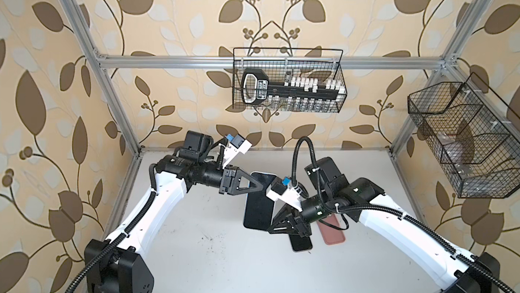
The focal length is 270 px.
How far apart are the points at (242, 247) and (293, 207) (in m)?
0.370
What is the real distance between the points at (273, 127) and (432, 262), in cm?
83.6
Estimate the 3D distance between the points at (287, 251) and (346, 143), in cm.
60.4
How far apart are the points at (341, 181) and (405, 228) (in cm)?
16.1
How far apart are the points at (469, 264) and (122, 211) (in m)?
1.047
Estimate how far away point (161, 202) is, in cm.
51.3
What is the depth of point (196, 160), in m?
0.630
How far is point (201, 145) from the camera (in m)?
0.649
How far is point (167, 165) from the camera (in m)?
0.580
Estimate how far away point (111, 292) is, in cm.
46.1
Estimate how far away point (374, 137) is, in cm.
120.6
